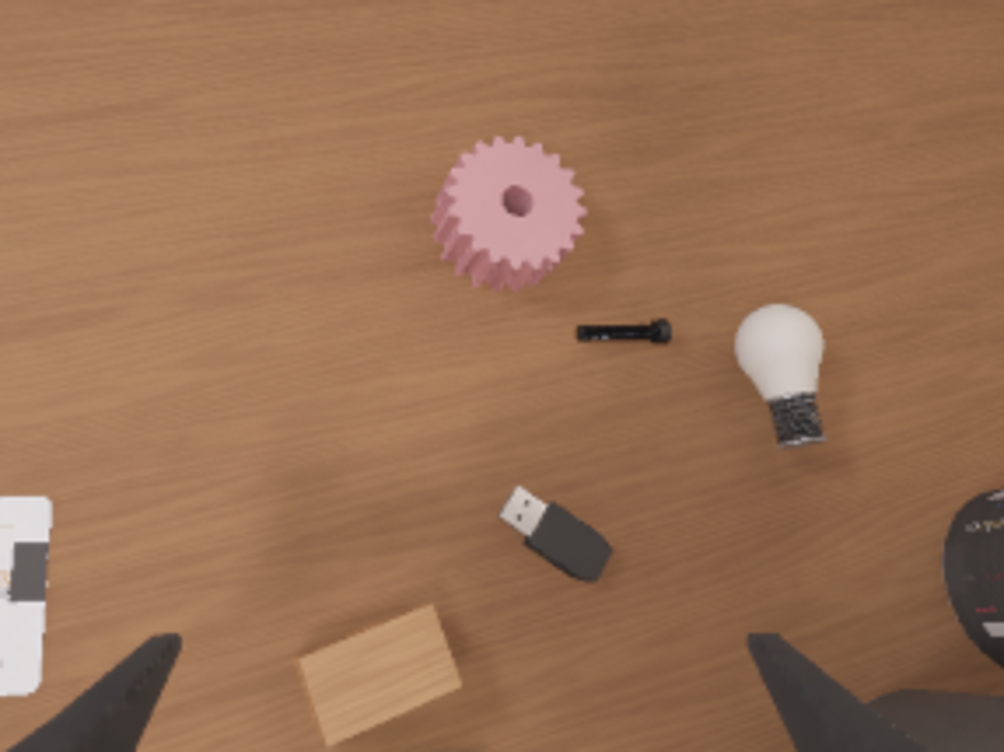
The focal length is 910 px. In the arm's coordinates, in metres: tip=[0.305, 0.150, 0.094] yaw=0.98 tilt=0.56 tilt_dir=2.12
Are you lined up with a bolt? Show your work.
Bolt: pixel (620, 334)
Spot straight below the gripper: (374, 636)
Gap right in the image: about 0.088 m
Gap up in the image: about 0.101 m
Image right, in the arm's axes = (cos(yaw), sin(yaw)) = (cos(0.98), sin(0.98)) = (0.557, 0.830)
Image up, in the arm's axes = (-sin(yaw), cos(yaw)) = (-0.830, 0.557)
Move = gap right * image right + gap up * image up = 0.088 * (0.557, 0.830) + 0.101 * (-0.830, 0.557) = (-0.035, 0.129) m
New position = tip + move = (0.305, 0.150) + (-0.035, 0.129) = (0.270, 0.279) m
Distance to move = sqrt((-0.035)^2 + 0.129^2) = 0.134 m
Lined up (within 0.02 m)? 0.134 >= 0.02, so no
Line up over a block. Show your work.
Block: pixel (376, 673)
Spot straight below the gripper: (374, 636)
Gap right in the image: about 0.000 m
Gap up in the image: about -0.009 m
Image right, in the arm's axes = (cos(yaw), sin(yaw)) = (cos(0.98), sin(0.98)) = (0.557, 0.830)
Image up, in the arm's axes = (-sin(yaw), cos(yaw)) = (-0.830, 0.557)
Move = gap right * image right + gap up * image up = 0.000 * (0.557, 0.830) + (-0.009) * (-0.830, 0.557) = (0.007, -0.005) m
New position = tip + move = (0.305, 0.150) + (0.007, -0.005) = (0.312, 0.145) m
Distance to move = sqrt(0.007^2 + (-0.005)^2) = 0.009 m
Lined up before moving (within 0.02 m)? 0.009 < 0.02, so yes
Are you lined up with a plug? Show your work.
Plug: pixel (557, 536)
Spot straight below the gripper: (374, 636)
Gap right in the image: about 0.061 m
Gap up in the image: about 0.030 m
Image right, in the arm's axes = (cos(yaw), sin(yaw)) = (cos(0.98), sin(0.98)) = (0.557, 0.830)
Image up, in the arm's axes = (-sin(yaw), cos(yaw)) = (-0.830, 0.557)
Move = gap right * image right + gap up * image up = 0.061 * (0.557, 0.830) + 0.030 * (-0.830, 0.557) = (0.009, 0.067) m
New position = tip + move = (0.305, 0.150) + (0.009, 0.067) = (0.314, 0.217) m
Distance to move = sqrt(0.009^2 + 0.067^2) = 0.068 m
Lined up (within 0.02 m)? 0.068 >= 0.02, so no
